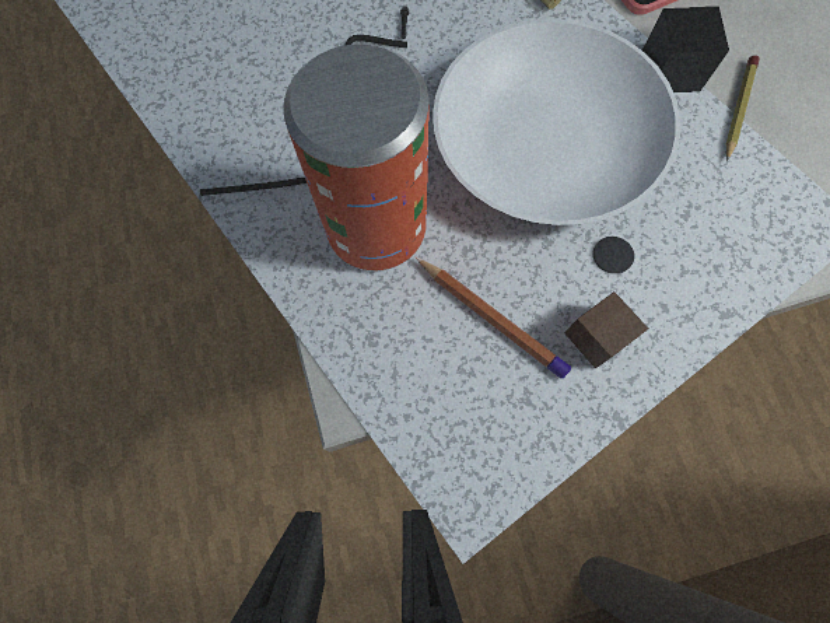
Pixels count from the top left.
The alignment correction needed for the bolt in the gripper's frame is 1 centimeter to the right and 22 centimeters up.
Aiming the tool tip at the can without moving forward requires 1 centimeter to the left and 10 centimeters up.
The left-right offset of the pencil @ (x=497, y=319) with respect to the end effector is 7 centimeters to the right.
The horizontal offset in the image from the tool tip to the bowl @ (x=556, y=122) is 11 centimeters to the right.
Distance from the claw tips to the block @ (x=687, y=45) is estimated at 38 centimeters.
